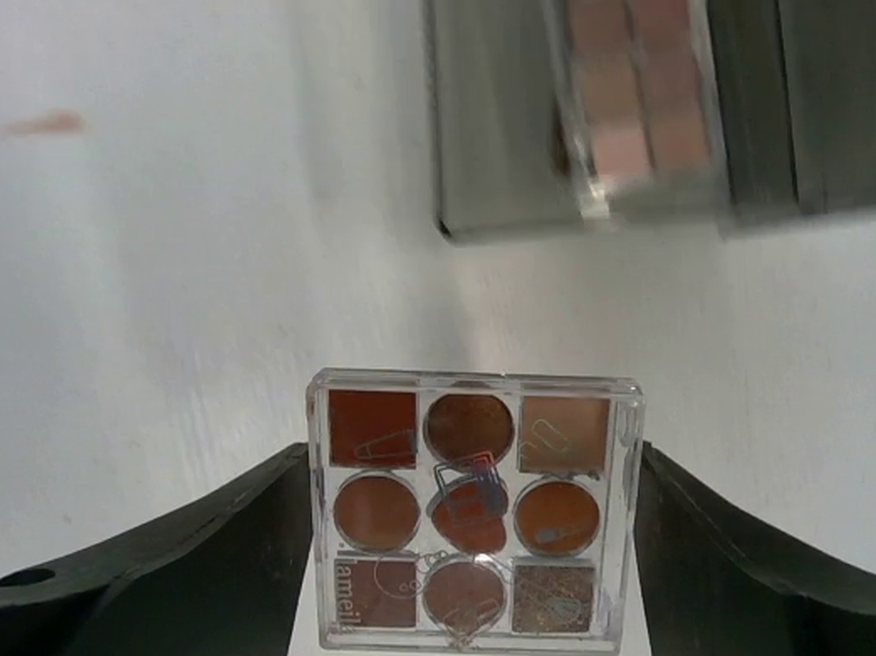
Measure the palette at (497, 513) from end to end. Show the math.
Real size ~ 6.8 cm
Endpoints: (314, 508), (631, 517)
Size in pixels = sqrt((631 - 314)**2 + (517 - 508)**2) = 317 px
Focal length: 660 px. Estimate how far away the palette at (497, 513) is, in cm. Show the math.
Depth = focal length * real size / size in pixels = 660 * 6.8 / 317 = 14.2 cm
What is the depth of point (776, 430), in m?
0.325
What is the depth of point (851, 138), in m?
0.214
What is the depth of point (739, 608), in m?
0.082
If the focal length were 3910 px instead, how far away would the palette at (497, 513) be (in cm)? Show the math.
Depth = focal length * real size / size in pixels = 3910 * 6.8 / 317 = 83.9 cm
